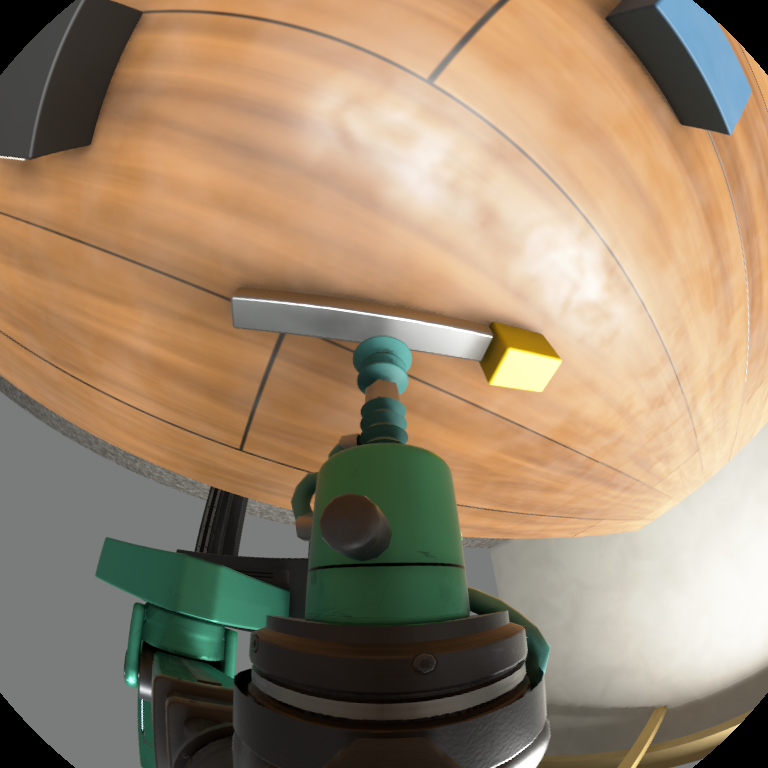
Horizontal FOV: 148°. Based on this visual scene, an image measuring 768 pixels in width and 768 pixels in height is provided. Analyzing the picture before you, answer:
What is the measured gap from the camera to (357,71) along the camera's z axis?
0.072 m

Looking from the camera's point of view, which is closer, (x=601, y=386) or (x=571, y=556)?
(x=601, y=386)

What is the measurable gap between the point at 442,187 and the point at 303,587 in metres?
0.608

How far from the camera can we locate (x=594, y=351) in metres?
0.177

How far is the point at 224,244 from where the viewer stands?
0.396 ft

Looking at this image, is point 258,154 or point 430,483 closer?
point 430,483

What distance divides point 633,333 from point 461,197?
0.169 meters

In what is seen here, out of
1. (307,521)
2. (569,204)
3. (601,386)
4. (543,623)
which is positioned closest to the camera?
(307,521)

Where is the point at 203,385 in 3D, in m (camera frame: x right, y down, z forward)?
(-0.126, 0.001, 0.181)

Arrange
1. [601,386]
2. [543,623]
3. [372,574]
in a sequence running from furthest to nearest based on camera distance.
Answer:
[543,623], [601,386], [372,574]

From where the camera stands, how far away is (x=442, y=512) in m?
0.063

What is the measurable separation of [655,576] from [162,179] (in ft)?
11.742

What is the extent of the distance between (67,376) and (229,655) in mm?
460

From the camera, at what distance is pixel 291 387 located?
0.187 metres

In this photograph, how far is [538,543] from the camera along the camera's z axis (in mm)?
2925

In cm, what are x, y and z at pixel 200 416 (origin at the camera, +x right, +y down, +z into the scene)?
(-14.5, 2.6, 20.2)

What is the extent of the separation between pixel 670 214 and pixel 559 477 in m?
0.305

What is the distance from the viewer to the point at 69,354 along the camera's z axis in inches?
5.83

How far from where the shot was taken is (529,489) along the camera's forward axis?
12.57 inches

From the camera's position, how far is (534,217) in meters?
0.118

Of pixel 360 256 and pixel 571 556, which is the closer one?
pixel 360 256

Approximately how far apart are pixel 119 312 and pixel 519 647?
24.0 cm

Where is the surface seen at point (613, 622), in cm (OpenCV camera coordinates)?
(228.6, 237.6, 161.9)
